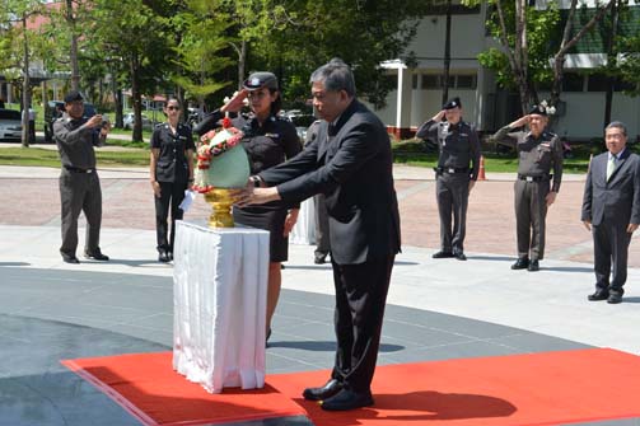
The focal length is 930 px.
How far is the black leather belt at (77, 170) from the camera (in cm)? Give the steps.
Edges: (64, 168), (95, 171)
Real size ~ 35.2 cm
Apparent size = sqrt((95 - 64)**2 + (171 - 168)**2) = 31 px
Depth = focal length * real size / apparent size = 930 * 35.2 / 31 = 1056.0 cm
